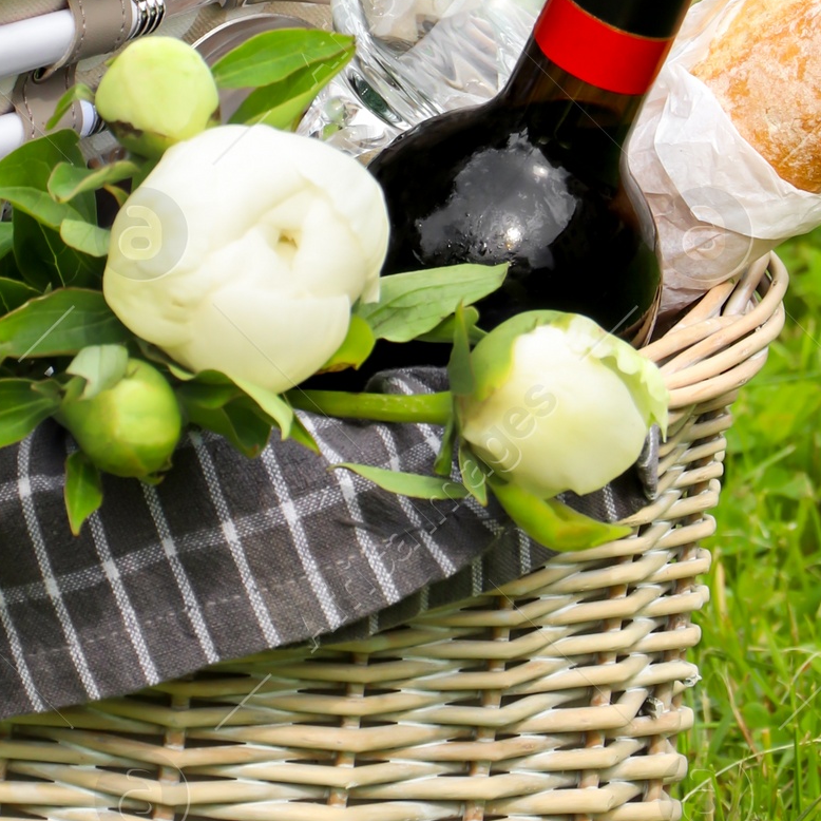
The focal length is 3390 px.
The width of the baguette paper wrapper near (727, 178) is 7 centimeters.
